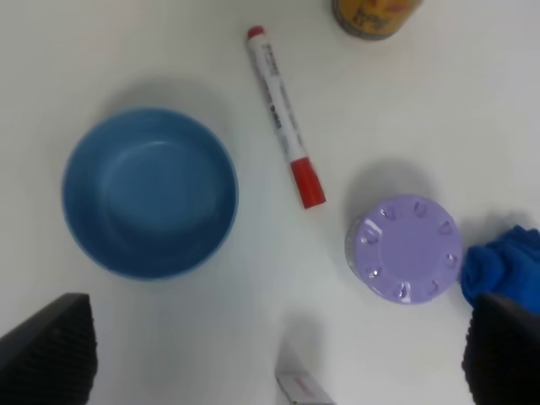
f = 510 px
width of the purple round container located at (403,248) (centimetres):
7.6
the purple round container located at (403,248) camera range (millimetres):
350
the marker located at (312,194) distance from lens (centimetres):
36.9
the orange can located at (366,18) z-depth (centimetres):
36.2
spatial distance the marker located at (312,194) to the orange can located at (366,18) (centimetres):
12.9
